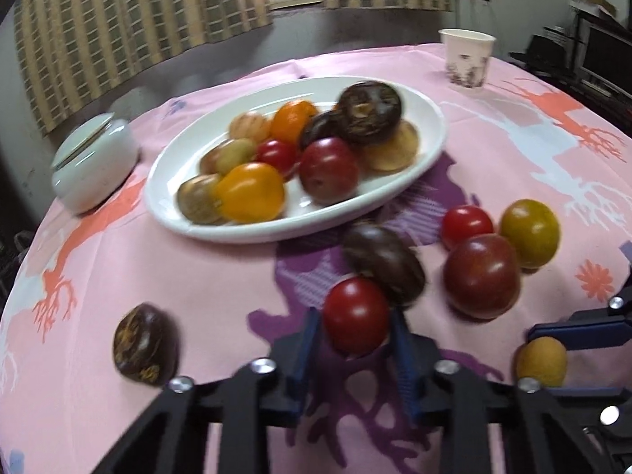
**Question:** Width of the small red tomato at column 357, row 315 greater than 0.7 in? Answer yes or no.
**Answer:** Yes.

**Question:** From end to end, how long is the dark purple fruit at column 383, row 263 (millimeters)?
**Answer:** Roughly 42 mm.

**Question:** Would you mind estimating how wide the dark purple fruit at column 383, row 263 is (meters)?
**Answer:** 0.02 m wide.

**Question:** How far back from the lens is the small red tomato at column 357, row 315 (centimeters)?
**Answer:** I'd estimate 11 cm.

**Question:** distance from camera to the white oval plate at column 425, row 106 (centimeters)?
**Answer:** Approximately 22 cm.

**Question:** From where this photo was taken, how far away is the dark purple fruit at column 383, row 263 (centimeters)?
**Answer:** It's about 11 cm away.

